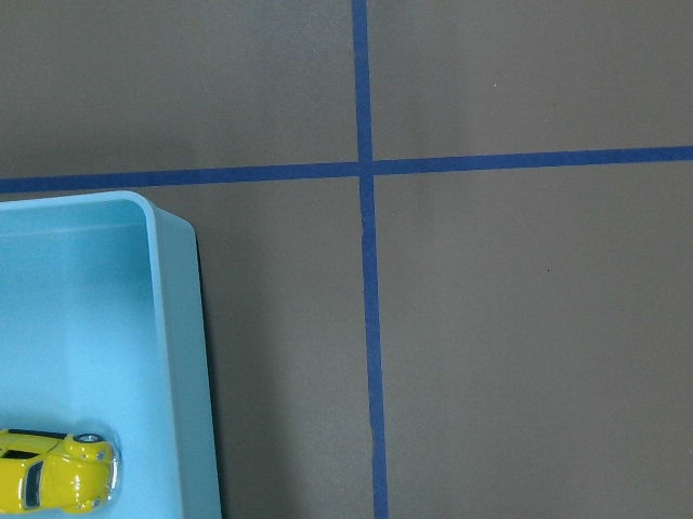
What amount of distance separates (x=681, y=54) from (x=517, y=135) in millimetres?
132

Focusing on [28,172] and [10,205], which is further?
[28,172]

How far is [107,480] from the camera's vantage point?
0.332 meters

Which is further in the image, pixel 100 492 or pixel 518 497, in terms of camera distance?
pixel 518 497

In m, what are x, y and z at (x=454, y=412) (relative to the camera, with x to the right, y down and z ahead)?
(0.078, 0.112, 0.361)

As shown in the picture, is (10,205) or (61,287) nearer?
(10,205)

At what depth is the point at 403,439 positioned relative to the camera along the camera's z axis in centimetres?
36.1

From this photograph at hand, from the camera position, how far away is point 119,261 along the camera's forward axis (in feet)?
1.146

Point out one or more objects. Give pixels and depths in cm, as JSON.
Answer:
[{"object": "blue bin", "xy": [178, 323], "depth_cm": 29.6}, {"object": "yellow beetle toy car", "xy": [54, 484], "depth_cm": 30.9}]

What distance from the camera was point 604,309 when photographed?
14.16 inches

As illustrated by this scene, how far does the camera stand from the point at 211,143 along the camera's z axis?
0.350 meters

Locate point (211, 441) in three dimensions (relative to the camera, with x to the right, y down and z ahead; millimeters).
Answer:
(-93, 127, 344)

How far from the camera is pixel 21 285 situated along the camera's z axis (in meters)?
0.349

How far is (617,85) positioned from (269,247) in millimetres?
273

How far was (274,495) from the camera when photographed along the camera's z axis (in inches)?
14.20

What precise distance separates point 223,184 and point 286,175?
0.146 ft

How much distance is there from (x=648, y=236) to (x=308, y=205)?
0.245m

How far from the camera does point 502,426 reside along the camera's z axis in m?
0.362
